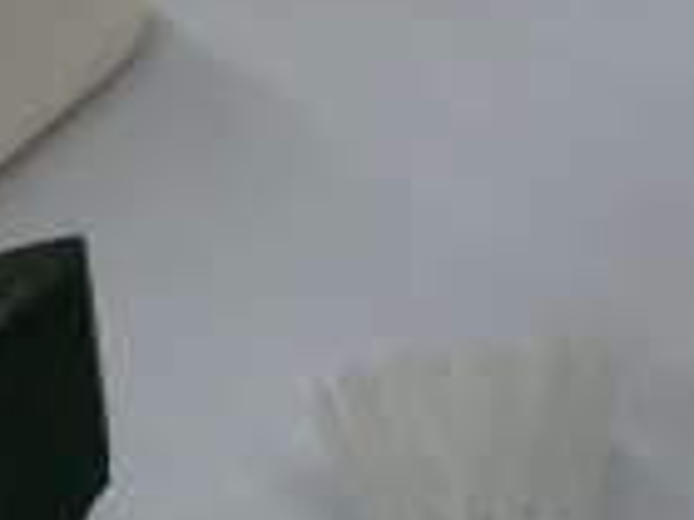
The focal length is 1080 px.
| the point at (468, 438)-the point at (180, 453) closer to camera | point at (468, 438) |
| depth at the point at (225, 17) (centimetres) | 34.0 |
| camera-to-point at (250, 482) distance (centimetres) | 24.2 |
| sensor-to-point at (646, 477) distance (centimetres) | 22.6 |
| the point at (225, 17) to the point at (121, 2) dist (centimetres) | 3.9 |
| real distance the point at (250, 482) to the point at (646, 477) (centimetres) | 8.6 |
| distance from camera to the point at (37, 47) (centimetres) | 29.4 |
